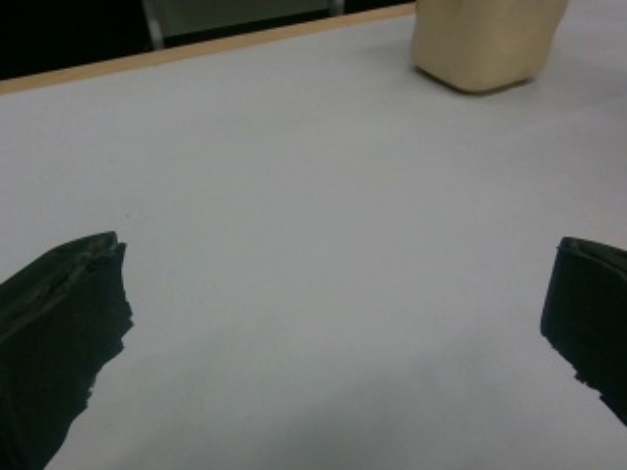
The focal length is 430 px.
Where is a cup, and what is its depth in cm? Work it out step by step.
Location: (484, 46)
Opposite edges: (412, 47), (549, 47)
Span in pixels = 549 - 412 = 137 px
Actual span: about 9.6 cm
Distance from the camera = focal length * actual span / span in pixels = 430 * 9.6 / 137 = 30.1 cm
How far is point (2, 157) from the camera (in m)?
0.275
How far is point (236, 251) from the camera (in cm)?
20.3
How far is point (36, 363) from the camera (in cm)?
6.2
